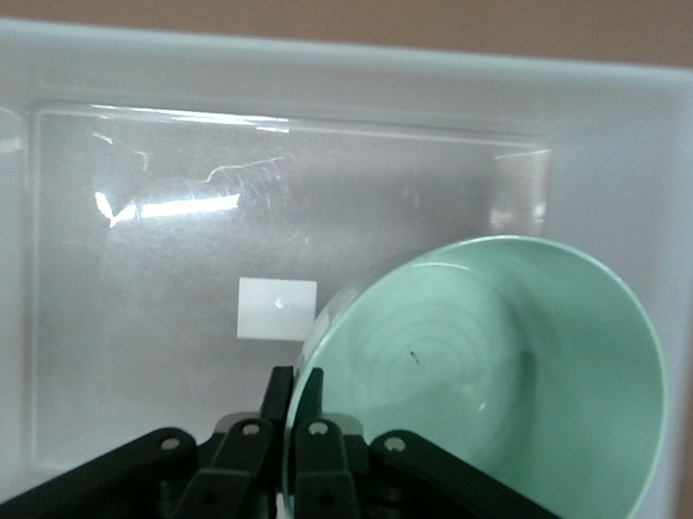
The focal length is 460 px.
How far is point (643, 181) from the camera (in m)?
0.198
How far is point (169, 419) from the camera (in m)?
0.270
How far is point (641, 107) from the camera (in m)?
0.194
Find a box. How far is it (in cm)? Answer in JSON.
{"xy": [160, 197], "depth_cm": 26.0}
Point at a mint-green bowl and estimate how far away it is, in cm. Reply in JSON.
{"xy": [507, 348], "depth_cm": 18.1}
